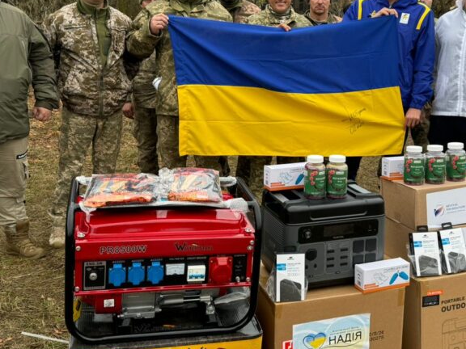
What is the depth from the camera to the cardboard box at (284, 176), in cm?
279.9
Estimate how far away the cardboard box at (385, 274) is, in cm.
260.7
